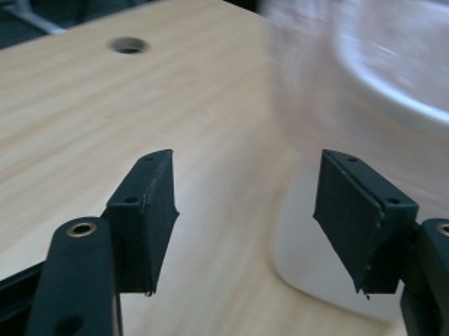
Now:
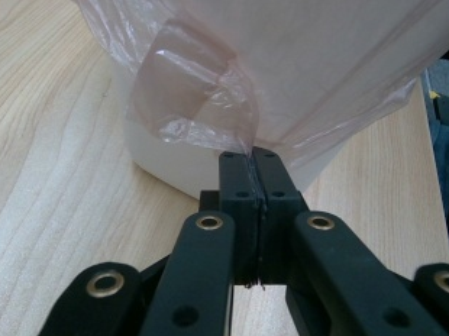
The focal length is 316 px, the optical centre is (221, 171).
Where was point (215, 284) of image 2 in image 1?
on the gripper
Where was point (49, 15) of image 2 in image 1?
[240, 123]
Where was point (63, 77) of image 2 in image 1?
[248, 178]
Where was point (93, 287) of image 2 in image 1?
on the gripper
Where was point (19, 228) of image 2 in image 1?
[216, 296]
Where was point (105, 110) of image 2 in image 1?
[278, 213]
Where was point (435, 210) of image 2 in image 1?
out of view
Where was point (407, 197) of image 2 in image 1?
out of view
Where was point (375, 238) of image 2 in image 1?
out of view
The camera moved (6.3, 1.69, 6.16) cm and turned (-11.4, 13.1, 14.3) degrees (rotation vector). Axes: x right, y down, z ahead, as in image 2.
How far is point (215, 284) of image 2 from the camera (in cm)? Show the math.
Same point in image 1: it moves with the camera, so can't triangulate
Depth ≈ 5.7 cm
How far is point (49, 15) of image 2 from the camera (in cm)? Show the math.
Same point in image 1: (240, 123)
Lens distortion: small
With the camera's turn undone = (240, 123) rotated by (11.4, -13.1, -14.3) degrees = (145, 61)
Disparity in x = 145 - 49 = 96 px
Pixels from centre = 145 - 221 = -76 px
Depth = (focal length * move right - pixels from centre * move ahead) / disparity = (316 * 6.3 - (-76) * 6.16) / 96 = (1990.8 - (-468.16)) / 96 = 2458.96 / 96 = 25.6 cm
